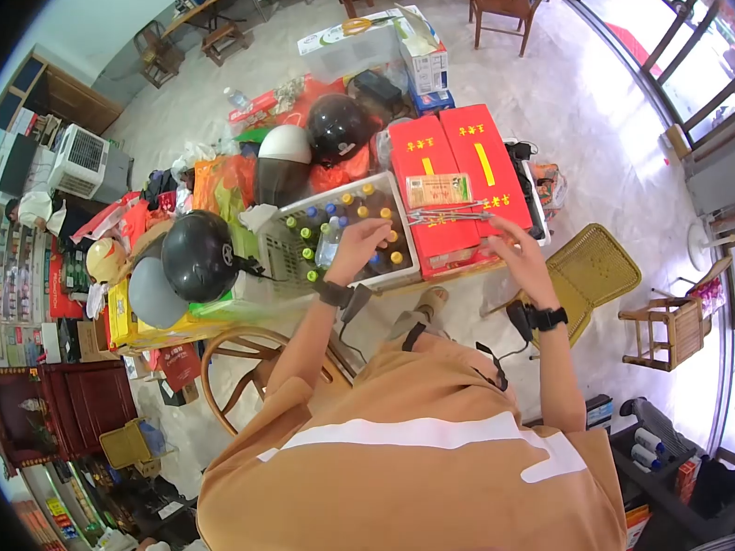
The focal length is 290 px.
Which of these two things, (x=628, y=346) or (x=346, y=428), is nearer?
(x=346, y=428)

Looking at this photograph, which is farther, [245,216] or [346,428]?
[245,216]

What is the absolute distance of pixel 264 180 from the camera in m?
0.867

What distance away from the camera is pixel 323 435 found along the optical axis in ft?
0.783

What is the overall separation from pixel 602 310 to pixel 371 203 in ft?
4.759

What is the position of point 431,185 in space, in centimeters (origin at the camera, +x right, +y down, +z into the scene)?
(13.1, -18.7, 56.2)

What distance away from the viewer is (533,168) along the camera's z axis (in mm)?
1267

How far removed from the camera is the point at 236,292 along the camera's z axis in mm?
730

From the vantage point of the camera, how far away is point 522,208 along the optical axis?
0.529 meters

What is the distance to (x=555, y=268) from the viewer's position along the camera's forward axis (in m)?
1.081

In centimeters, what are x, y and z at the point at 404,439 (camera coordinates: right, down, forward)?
(3.3, 15.5, 23.8)

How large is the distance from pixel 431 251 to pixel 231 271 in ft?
1.680

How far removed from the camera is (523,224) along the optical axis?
1.739 ft

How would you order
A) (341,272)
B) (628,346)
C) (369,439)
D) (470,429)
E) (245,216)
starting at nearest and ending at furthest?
(369,439), (470,429), (341,272), (245,216), (628,346)

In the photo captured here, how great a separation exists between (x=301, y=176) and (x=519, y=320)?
82.4 cm

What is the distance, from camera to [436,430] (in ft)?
0.829

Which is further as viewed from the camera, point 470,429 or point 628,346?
point 628,346

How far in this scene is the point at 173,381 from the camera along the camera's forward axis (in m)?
1.405

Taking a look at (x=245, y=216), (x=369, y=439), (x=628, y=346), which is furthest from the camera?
(x=628, y=346)

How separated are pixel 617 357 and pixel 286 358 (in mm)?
1843

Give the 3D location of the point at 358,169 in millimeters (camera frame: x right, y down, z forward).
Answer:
(-33, -362, 936)

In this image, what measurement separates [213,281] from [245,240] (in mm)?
193

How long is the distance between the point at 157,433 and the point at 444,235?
282.4cm
